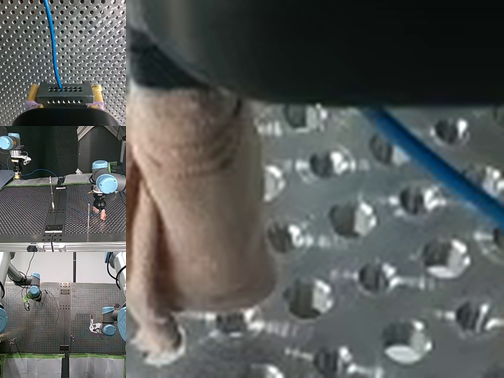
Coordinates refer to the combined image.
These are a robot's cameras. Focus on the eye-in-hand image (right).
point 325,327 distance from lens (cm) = 19.4
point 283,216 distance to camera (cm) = 20.8
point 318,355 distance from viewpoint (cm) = 19.1
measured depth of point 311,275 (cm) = 20.0
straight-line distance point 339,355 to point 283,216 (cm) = 3.2
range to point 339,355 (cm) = 19.1
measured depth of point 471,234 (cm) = 20.7
